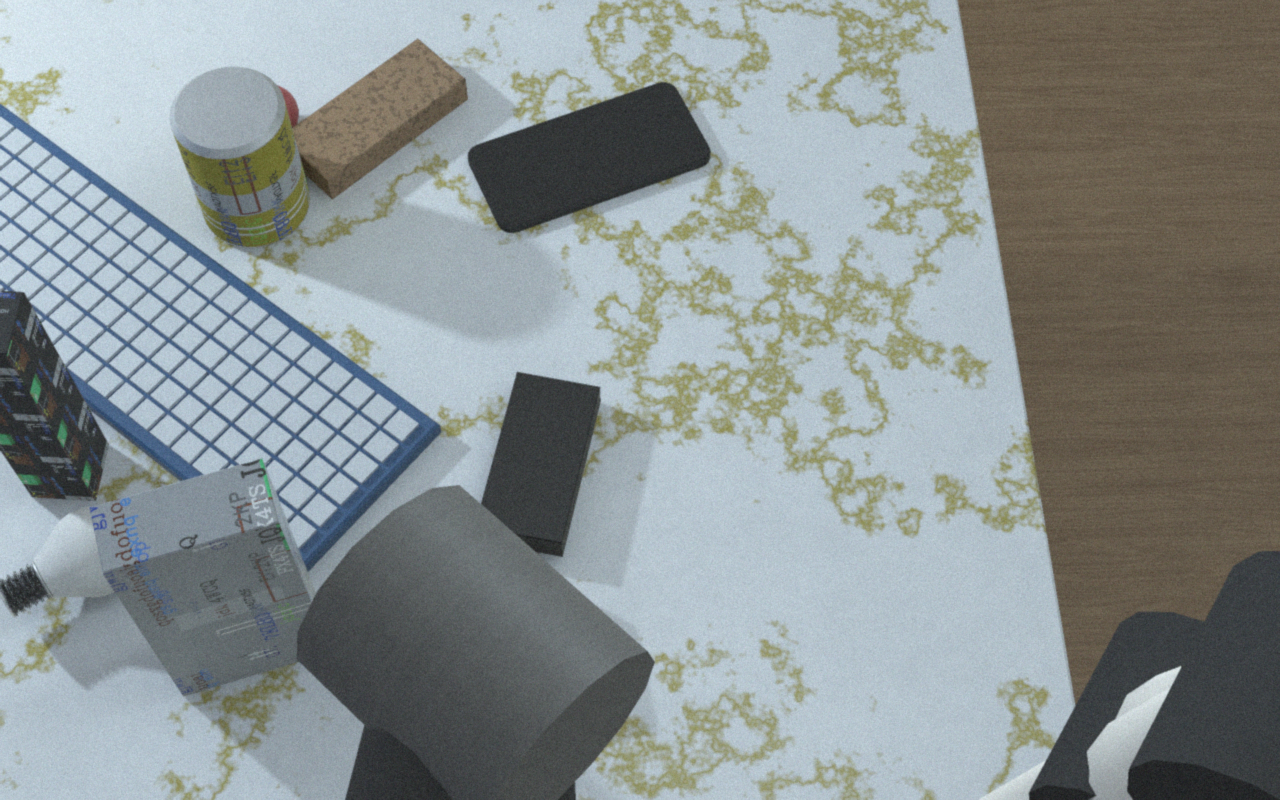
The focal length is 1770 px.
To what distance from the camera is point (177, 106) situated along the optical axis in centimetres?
113.7

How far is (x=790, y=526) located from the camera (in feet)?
3.669

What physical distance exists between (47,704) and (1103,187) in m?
1.366

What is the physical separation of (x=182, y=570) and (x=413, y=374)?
0.929ft

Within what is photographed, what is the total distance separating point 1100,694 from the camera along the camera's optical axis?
545 mm

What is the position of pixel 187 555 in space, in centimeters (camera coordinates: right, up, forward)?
(-23.2, -8.0, 91.0)

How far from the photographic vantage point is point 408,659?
0.442 m

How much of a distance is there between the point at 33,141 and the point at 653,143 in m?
0.435

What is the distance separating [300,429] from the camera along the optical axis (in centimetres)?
113.2

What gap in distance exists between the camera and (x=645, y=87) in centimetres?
127.5

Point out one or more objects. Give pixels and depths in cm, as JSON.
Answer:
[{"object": "box", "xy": [208, 574], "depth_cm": 93.5}]

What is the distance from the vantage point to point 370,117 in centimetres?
124.0

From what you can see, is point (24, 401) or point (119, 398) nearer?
point (24, 401)

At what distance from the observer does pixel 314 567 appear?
1.102 metres

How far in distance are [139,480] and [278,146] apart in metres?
0.232

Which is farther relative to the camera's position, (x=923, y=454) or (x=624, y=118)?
(x=624, y=118)

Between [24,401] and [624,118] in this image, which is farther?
[624,118]

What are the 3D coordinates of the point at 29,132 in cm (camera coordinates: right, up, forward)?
(-42.9, 18.8, 124.5)
